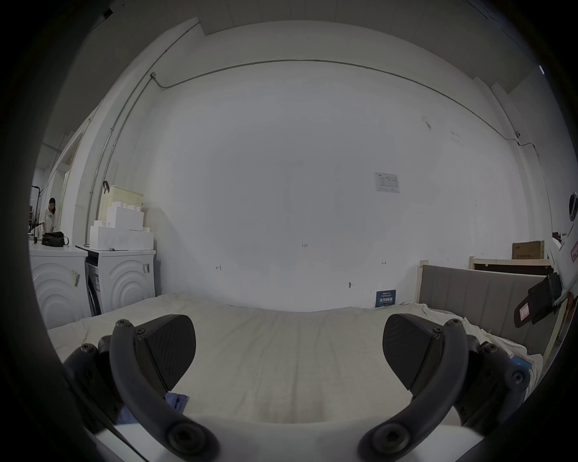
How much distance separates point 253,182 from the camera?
124.8 centimetres

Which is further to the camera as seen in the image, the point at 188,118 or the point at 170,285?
the point at 188,118

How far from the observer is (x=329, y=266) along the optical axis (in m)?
1.163

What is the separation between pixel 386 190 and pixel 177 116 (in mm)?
2290

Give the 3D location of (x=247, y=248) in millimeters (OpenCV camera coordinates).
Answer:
(-303, 123, 1205)

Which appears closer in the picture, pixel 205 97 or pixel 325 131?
pixel 325 131

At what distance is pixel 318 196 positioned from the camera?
3.979ft

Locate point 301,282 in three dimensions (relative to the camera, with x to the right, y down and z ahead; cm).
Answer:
(8.2, 35.9, 116.1)

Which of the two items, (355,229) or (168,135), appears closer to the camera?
(355,229)

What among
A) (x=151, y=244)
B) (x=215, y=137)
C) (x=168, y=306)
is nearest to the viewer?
(x=168, y=306)

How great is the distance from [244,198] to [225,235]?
31.6 cm

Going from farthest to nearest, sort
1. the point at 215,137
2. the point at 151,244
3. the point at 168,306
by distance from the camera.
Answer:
1. the point at 215,137
2. the point at 151,244
3. the point at 168,306

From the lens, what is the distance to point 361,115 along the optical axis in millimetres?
1253

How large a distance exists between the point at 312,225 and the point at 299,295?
0.504 meters

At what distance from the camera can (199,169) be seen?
1290 mm

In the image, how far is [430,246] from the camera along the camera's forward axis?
3.666 ft

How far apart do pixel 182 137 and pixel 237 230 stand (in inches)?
46.66

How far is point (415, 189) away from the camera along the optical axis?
1.169m

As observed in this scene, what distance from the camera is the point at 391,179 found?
1.190 m

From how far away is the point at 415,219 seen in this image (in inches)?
45.29

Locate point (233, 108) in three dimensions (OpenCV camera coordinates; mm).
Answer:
(-549, -1204, 1331)

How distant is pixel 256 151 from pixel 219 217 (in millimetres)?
611

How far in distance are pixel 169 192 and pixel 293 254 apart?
4.123 ft
